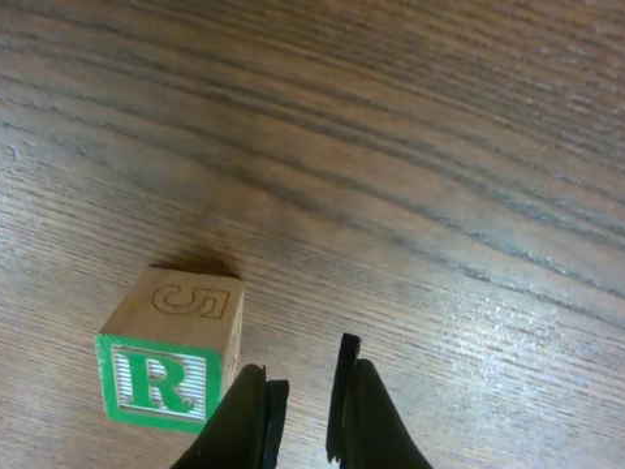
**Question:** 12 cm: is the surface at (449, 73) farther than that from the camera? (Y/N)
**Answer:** N

